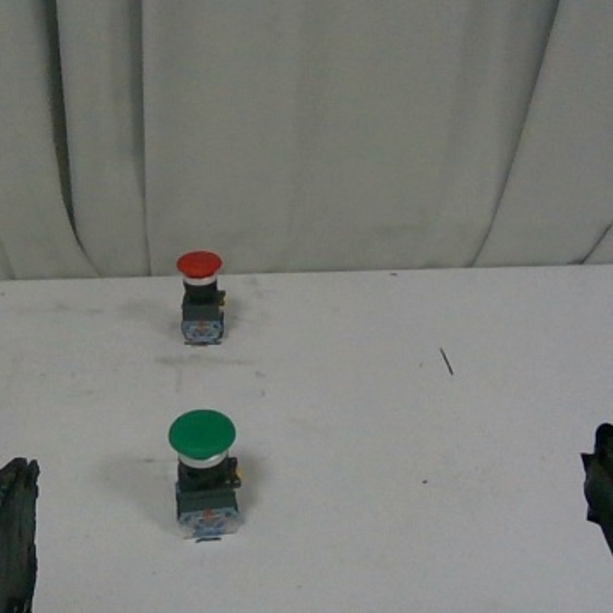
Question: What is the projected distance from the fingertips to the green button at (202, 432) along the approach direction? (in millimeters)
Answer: 242 mm

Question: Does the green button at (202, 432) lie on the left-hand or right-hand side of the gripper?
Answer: left

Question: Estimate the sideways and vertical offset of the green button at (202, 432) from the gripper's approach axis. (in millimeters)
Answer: 26 mm left / 200 mm down

